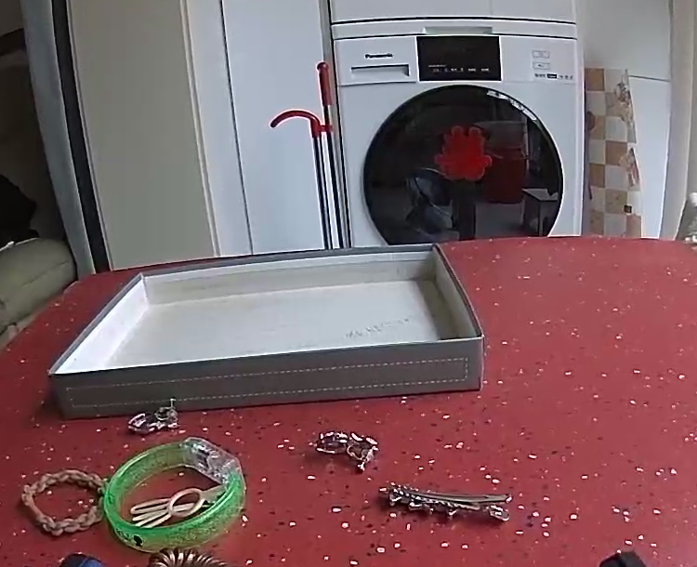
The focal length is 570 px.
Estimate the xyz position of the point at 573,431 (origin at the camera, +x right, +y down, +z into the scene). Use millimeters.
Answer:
(131, 82, 304)

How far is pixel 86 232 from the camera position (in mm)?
1213

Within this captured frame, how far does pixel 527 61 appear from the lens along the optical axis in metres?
1.27

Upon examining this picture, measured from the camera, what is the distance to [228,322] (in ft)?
1.59

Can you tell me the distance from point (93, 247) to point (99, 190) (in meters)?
0.14

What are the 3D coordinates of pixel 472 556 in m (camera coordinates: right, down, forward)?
(0.055, 0.117, 0.224)

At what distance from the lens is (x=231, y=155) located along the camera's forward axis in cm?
138.5

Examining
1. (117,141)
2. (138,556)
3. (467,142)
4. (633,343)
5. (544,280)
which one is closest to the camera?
(138,556)

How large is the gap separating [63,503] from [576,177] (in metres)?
1.38

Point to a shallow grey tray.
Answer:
[272, 388]

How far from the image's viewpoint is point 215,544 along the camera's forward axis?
0.800ft

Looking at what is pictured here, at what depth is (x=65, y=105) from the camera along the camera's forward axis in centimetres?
111.4

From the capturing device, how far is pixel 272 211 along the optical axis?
4.896 feet

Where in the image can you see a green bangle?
(172, 494)

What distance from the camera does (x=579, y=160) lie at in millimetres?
1353

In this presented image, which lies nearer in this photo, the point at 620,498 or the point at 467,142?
the point at 620,498

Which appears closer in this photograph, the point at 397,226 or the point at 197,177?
the point at 197,177

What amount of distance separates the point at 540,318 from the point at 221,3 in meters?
1.23

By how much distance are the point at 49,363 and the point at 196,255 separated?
0.77 m
